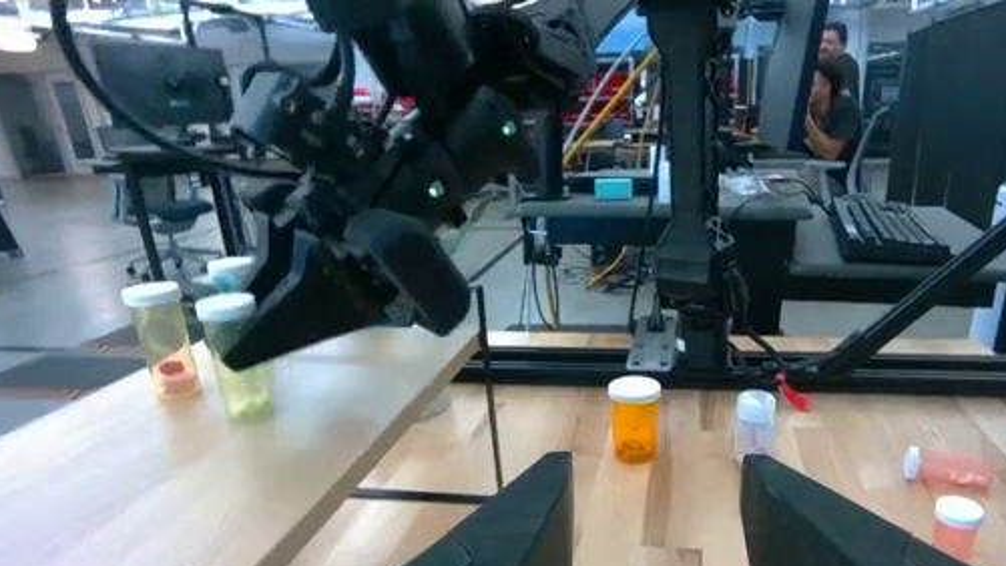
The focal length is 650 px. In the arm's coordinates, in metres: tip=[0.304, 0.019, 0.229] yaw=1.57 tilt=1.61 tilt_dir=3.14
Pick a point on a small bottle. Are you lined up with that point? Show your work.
Small bottle: pixel (149, 300)
Going straight down, the gripper lands: below the image
Offset right in the image ≈ -0.256 m
Offset up in the image ≈ 0.245 m
Image right, in the arm's axes = (cos(yaw), sin(yaw)) = (cos(1.57), sin(1.57)) = (0.001, 1.000)
Image up, in the arm's axes = (-sin(yaw), cos(yaw)) = (-1.000, 0.001)
Move = offset right × image right + offset up × image up = -0.256 × (0.001, 1.000) + 0.245 × (-1.000, 0.001) = (-0.245, -0.256) m
Goal = tip + move = (0.304, 0.019) + (-0.245, -0.256) = (0.059, -0.237) m
Distance to move = √((-0.245)² + (-0.256)²) = 0.354 m
Lined up (within 0.02 m)? 0.354 ≥ 0.02, so no
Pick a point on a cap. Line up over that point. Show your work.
Cap: pixel (631, 390)
Going straight down, the gripper lands: below the image
Offset right in the image ≈ 0.014 m
Offset up in the image ≈ 0.424 m
Image right, in the arm's axes = (cos(yaw), sin(yaw)) = (cos(1.57), sin(1.57)) = (0.001, 1.000)
Image up, in the arm's axes = (-sin(yaw), cos(yaw)) = (-1.000, 0.001)
Move = offset right × image right + offset up × image up = 0.014 × (0.001, 1.000) + 0.424 × (-1.000, 0.001) = (-0.424, 0.014) m
Goal = tip + move = (0.304, 0.019) + (-0.424, 0.014) = (-0.120, 0.033) m
Distance to move = √((-0.424)² + 0.014²) = 0.424 m
Lined up before the move (within 0.02 m)? 0.424 ≥ 0.02, so no
